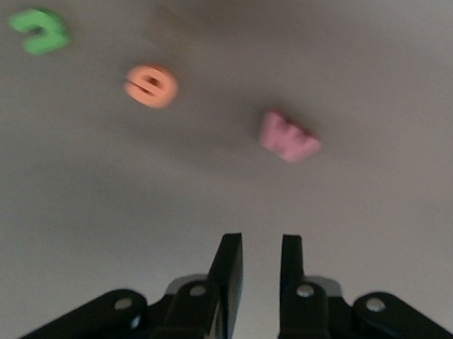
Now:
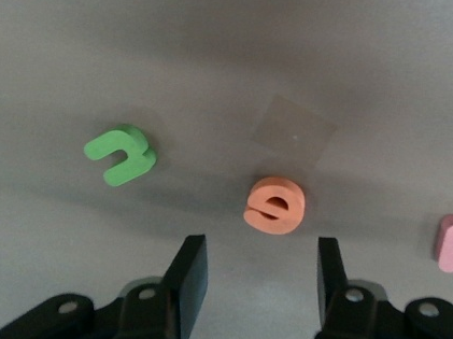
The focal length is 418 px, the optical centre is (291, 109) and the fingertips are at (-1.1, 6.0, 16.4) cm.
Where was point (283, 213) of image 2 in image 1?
[156, 90]
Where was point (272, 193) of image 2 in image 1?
[150, 74]
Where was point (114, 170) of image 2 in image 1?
[32, 41]
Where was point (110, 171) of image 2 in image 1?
[29, 42]
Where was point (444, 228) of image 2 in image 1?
[268, 117]
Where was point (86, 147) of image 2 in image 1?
[10, 19]
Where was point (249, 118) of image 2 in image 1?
[138, 19]
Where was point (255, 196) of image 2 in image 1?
[136, 75]
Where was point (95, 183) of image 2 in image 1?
[15, 49]
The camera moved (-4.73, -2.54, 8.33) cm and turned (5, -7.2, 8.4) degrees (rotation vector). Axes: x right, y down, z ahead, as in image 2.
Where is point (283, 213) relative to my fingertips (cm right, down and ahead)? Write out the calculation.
In image 1: (156, 90)
Lens distortion: small
With the camera's turn undone = (156, 90) rotated by (-5, 7.2, -8.4) degrees = (213, 142)
Parallax in y = 142 - 213 = -71 px
Pixels from centre = 142 - 109 = 33 px
Depth = (focal length * move down - pixels from centre * move ahead) / parallax = (418 * (-2.54) - 33 * 8.33) / (-71) = (-1061.72 - 274.89) / (-71) = -1336.61 / (-71) = 18.8 cm
Right of the camera = (x - centre x) * depth / focal length = (283 - 291) * 18.8 / 418 = -0.4 cm
Down from the camera = (y - centre y) * depth / focal length = (213 - 109) * 18.8 / 418 = 4.7 cm
From the fingertips = (right, down, depth) - fingertips = (-0.4, 4.7, 18.8) - (-1.1, 6.0, 16.4) = (0.7, -1.3, 2.4) cm
Between the fingers? no
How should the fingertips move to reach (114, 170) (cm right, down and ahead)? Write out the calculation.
In image 1: (32, 41)
Lens distortion: small
With the camera's turn undone = (32, 41) rotated by (-5, 7.2, -8.4) degrees = (97, 113)
Parallax in y = 113 - 170 = -57 px
Pixels from centre = 113 - 109 = 4 px
Depth = (focal length * move down - pixels from centre * move ahead) / parallax = (418 * (-2.54) - 4 * 8.33) / (-57) = (-1061.72 - 33.32) / (-57) = -1095.04 / (-57) = 19.2 cm
Right of the camera = (x - centre x) * depth / focal length = (114 - 291) * 19.2 / 418 = -8.1 cm
Down from the camera = (y - centre y) * depth / focal length = (170 - 109) * 19.2 / 418 = 2.8 cm
From the fingertips = (right, down, depth) - fingertips = (-8.1, 2.8, 19.2) - (-1.1, 6.0, 16.4) = (-7.0, -3.2, 2.8) cm
Between the fingers? no
